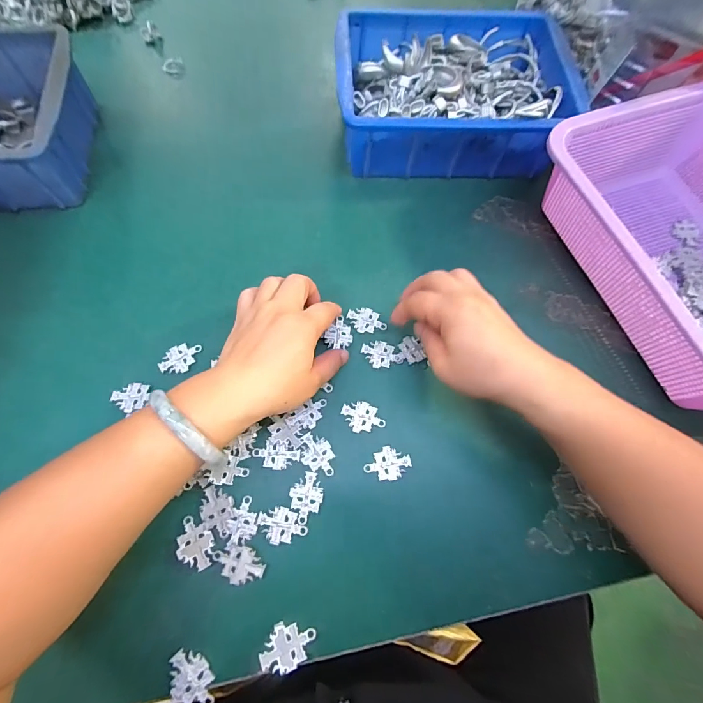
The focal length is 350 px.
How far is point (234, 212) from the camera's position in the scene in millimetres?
372

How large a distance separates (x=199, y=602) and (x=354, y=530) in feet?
0.39

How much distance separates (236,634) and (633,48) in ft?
1.96

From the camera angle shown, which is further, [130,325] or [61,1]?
[61,1]

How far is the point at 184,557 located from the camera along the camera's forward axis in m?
0.25

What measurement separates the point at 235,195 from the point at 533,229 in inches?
12.76

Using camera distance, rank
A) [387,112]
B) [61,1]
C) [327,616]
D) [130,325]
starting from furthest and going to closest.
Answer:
[61,1]
[387,112]
[130,325]
[327,616]

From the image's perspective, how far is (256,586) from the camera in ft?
0.83

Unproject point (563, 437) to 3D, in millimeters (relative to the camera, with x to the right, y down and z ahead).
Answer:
(134, 55, 231)

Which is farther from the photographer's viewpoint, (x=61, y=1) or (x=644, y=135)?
(x=61, y=1)

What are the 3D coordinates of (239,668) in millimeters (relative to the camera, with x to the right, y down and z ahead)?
(-76, 214, 236)

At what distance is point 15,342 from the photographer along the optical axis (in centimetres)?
29.9

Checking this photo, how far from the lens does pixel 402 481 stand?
0.947 feet

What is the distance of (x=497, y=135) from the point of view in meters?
0.36

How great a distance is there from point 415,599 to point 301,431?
14.9cm

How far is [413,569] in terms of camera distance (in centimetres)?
26.9

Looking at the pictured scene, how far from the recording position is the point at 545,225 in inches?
15.30

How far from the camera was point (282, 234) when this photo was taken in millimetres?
367

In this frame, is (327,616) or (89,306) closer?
(327,616)

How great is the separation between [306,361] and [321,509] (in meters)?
0.12

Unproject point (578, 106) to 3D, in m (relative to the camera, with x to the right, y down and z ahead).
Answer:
(0.220, -0.238, 0.354)

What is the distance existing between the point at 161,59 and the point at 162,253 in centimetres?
28.9

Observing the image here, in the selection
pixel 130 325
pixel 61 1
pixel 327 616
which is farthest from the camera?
pixel 61 1
